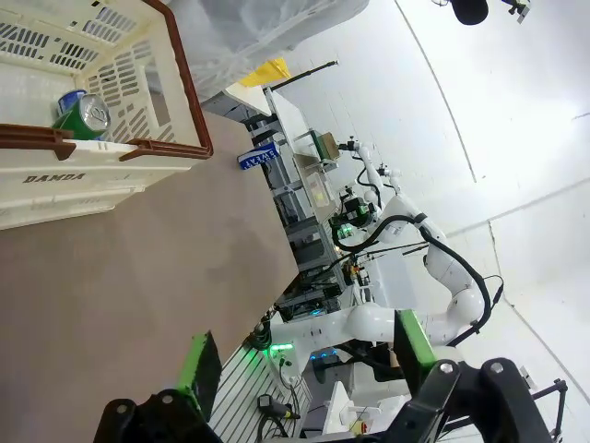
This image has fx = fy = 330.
Let me know the depth of pixel (489, 225). Give it in m.
3.73 meters
Which is the more faraway one, the green can at (86, 114) or pixel (253, 268)?
pixel (253, 268)
Is pixel (497, 247) less than 1.7 meters away from where the picture was taken? Return a boolean.
false
What's the camera depth reading for pixel (515, 142) (m)?
3.37 meters
What depth would a depth sensor at the camera report for pixel (506, 216) (m)?
3.64 meters
Tell me how far into the scene pixel (574, 210) sits, measured from the camera. Give it in m.
3.36 meters
What's the camera's distance to pixel (383, 57) (m)?
3.49 meters
